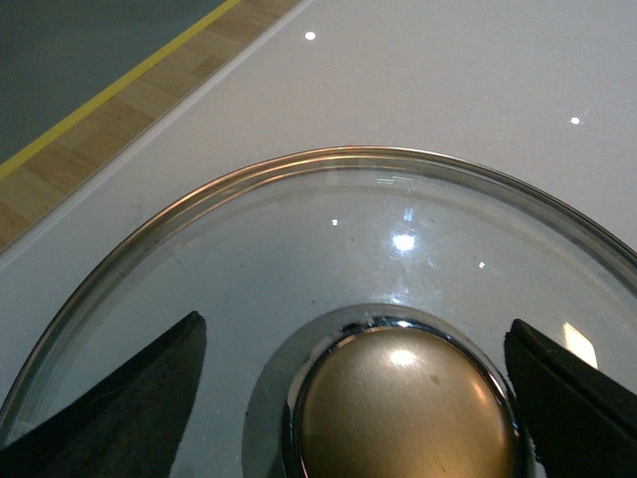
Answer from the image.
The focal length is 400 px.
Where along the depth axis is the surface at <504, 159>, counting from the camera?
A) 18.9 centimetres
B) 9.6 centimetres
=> A)
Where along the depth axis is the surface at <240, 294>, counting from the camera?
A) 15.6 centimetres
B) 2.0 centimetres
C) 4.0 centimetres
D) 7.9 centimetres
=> A)
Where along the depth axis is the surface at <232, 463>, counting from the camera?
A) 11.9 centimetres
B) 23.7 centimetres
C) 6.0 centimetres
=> A)
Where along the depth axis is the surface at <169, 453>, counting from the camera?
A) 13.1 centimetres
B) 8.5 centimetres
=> B)
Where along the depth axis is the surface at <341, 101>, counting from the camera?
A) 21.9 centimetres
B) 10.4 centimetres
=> A)
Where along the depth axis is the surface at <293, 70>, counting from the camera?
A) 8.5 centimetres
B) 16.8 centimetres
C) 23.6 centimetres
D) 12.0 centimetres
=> C)
